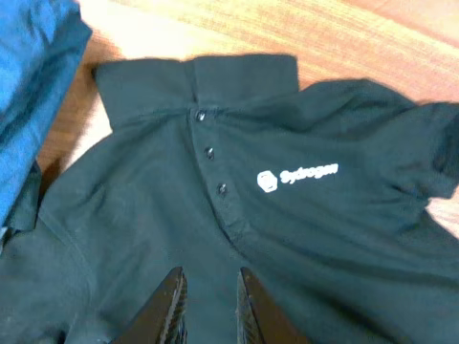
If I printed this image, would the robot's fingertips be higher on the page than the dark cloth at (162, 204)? no
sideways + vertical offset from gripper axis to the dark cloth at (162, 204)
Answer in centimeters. left by 4.9, then down by 8.1
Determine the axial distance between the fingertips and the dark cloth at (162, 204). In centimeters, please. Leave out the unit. 17.6
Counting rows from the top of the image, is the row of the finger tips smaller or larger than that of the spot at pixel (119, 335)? smaller
